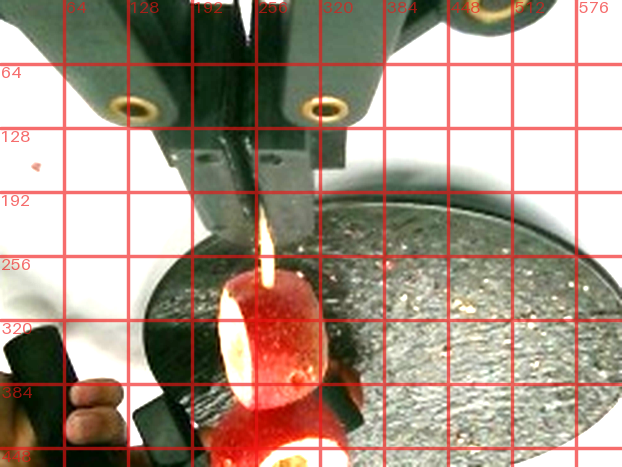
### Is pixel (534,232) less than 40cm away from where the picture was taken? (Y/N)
Y.

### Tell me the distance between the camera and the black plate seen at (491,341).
23.3cm.

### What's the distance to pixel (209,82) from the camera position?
7.8cm.

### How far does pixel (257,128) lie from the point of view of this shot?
8.0cm.

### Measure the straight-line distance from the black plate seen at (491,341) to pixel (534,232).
7.6cm.

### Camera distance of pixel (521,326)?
22.2cm.

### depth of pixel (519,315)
21.8cm.

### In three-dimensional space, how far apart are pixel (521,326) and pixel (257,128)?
17.8cm.

